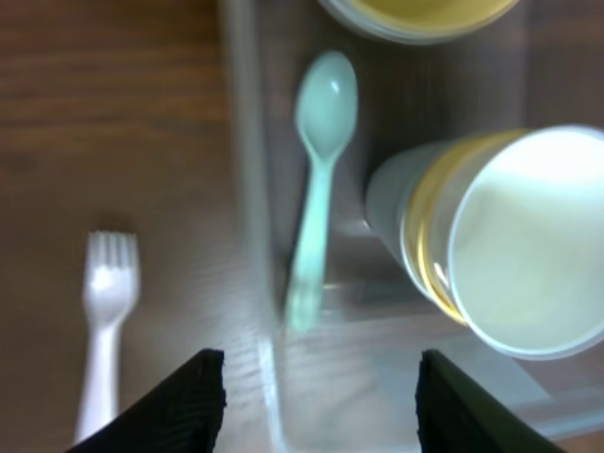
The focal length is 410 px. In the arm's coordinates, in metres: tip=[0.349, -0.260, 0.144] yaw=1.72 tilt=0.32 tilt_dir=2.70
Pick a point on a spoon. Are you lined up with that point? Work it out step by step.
Spoon: pixel (326, 113)
Going straight down, the gripper lands at: (264, 235)
Gap right in the image ≈ 0.034 m
Gap up in the image ≈ 0.071 m
Image right, in the arm's axes = (cos(yaw), sin(yaw)) = (cos(1.72), sin(1.72)) = (-0.149, 0.989)
Image up, in the arm's axes = (-sin(yaw), cos(yaw)) = (-0.989, -0.149)
Move = gap right × image right + gap up × image up = 0.034 × (-0.149, 0.989) + 0.071 × (-0.989, -0.149) = (-0.075, 0.023) m
Goal = tip + move = (0.349, -0.260) + (-0.075, 0.023) = (0.274, -0.237) m
Length of the move = √((-0.075)² + 0.023²) = 0.078 m
Lined up (within 0.02 m)? 0.078 ≥ 0.02, so no
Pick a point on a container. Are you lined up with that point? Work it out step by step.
Container: pixel (600, 63)
Going straight down, the gripper lands at: (264, 235)
Gap right in the image ≈ 0.211 m
Gap up in the image ≈ 0.106 m
Image right, in the arm's axes = (cos(yaw), sin(yaw)) = (cos(1.72), sin(1.72)) = (-0.149, 0.989)
Image up, in the arm's axes = (-sin(yaw), cos(yaw)) = (-0.989, -0.149)
Move = gap right × image right + gap up × image up = 0.211 × (-0.149, 0.989) + 0.106 × (-0.989, -0.149) = (-0.136, 0.193) m
Goal = tip + move = (0.349, -0.260) + (-0.136, 0.193) = (0.213, -0.067) m
Length of the move = √((-0.136)² + 0.193²) = 0.236 m
Lined up (within 0.02 m)? 0.236 ≥ 0.02, so no
